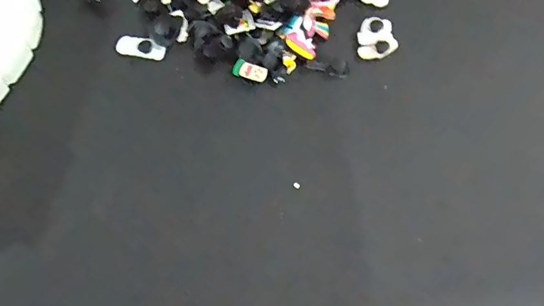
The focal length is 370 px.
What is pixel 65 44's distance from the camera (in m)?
0.33

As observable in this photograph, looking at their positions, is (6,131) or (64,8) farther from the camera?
(64,8)

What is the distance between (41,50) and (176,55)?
0.12 metres

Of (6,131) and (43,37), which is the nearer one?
(6,131)

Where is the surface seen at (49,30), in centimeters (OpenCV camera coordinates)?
(-19.8, -10.9, 33.2)

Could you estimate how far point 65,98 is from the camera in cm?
31.6

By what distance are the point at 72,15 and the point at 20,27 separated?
0.05m

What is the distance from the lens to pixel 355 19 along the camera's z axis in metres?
0.32

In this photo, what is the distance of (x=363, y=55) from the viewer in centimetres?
30.8

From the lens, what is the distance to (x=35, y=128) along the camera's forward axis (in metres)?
0.30

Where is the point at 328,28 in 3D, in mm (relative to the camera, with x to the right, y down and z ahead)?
(48, -106, 316)

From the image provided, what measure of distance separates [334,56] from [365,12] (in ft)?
0.17

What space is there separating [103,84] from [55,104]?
0.04 m

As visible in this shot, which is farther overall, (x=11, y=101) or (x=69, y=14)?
(x=69, y=14)

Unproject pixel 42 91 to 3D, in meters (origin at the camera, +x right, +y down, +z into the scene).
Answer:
(-0.194, -0.052, 0.315)

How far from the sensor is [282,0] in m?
0.31

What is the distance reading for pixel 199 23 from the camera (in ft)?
1.04

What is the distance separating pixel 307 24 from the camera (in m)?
0.30

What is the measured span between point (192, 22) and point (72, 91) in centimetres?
11.8

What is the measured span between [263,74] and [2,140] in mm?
211

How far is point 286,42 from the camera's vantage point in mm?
299
